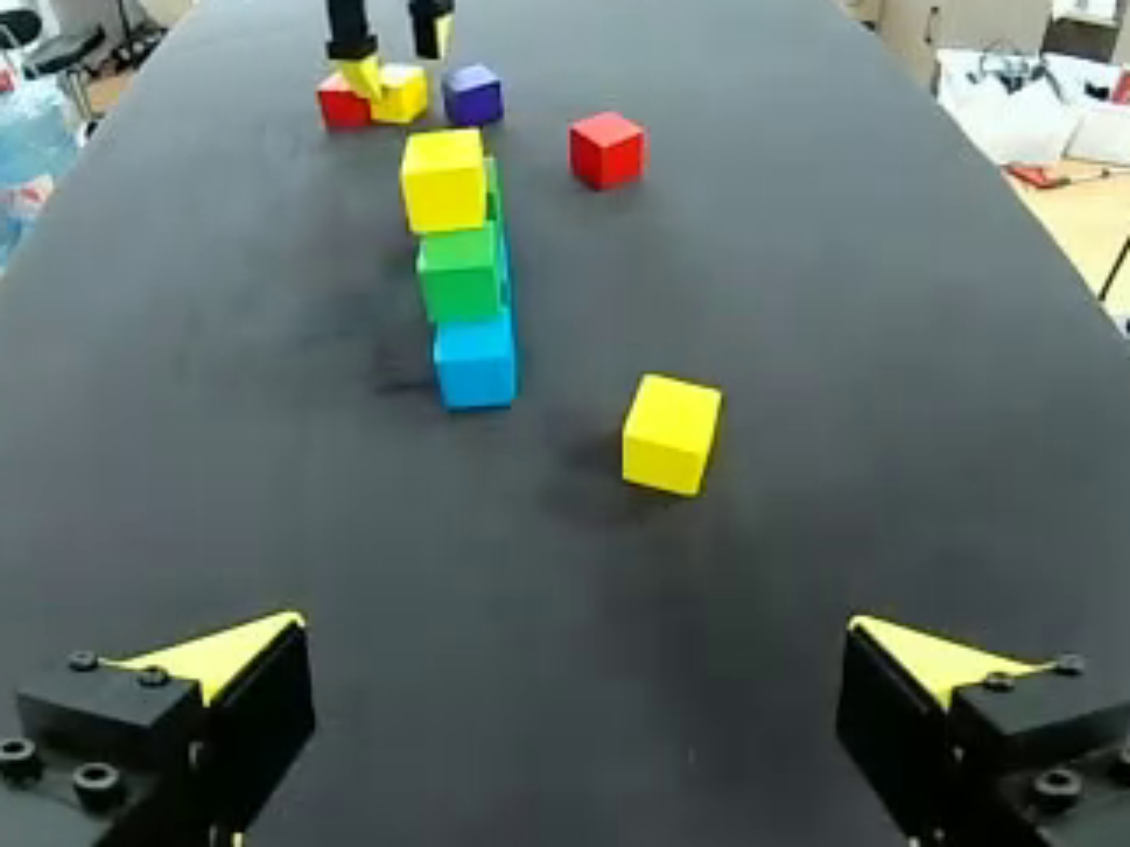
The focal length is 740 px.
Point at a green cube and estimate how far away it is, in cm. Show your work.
Pixel: (456, 264)
Endpoints: (455, 233), (466, 320)
Span in pixels = √((466 − 455)² + (320 − 233)²) = 88 px
Actual span ≈ 3.6 cm
Distance = focal length × actual span / span in pixels = 740 × 3.6 / 88 = 30.3 cm
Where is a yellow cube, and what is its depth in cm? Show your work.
Pixel: (673, 414)
Endpoints: (655, 489), (682, 383)
Span in pixels = √((682 − 655)² + (489 − 383)²) = 109 px
Actual span ≈ 4.2 cm
Distance = focal length × actual span / span in pixels = 740 × 4.2 / 109 = 28.5 cm
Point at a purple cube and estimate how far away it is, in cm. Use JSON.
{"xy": [474, 89], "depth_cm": 45.1}
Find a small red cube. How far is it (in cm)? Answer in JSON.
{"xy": [603, 141], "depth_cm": 40.2}
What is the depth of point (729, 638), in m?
0.244
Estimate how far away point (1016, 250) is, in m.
0.379
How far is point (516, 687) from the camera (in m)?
0.234
